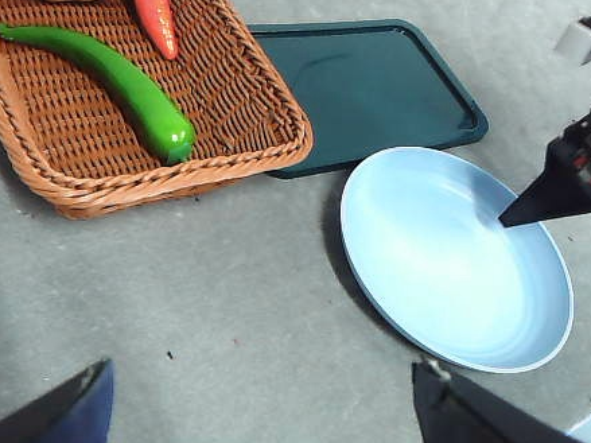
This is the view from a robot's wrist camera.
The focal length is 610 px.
- measured depth of pixel x=469, y=94 (m): 0.63
- depth reading for pixel x=322, y=54 (m): 0.57
- additional distance pixel x=549, y=43 beyond pixel x=147, y=362 (m): 0.42
- the grey table at x=163, y=321 observed depth (m): 0.36
- pixel x=282, y=194 camera depth (m): 0.46
- pixel x=317, y=108 compared to pixel x=430, y=333, nearer: pixel x=430, y=333
